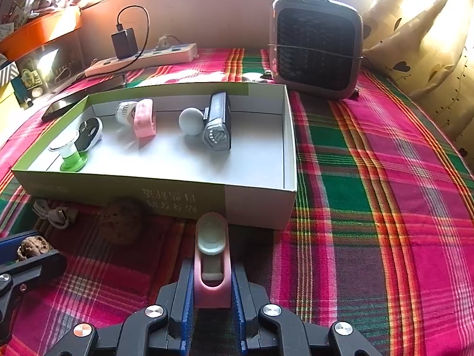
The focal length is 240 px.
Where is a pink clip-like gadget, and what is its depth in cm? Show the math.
Location: (212, 249)
Opposite edges: (194, 260), (230, 260)
Size in the image = 230 - 194 = 36 px
Physical size ≈ 1.7 cm
Distance = focal length × physical size / size in the image = 240 × 1.7 / 36 = 11.3 cm
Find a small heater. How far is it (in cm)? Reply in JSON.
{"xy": [316, 33], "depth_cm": 19.7}
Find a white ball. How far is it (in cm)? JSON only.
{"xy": [191, 118], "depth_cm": 20.2}
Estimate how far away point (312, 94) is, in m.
0.260
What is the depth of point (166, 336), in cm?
7.1
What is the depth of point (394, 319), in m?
0.094
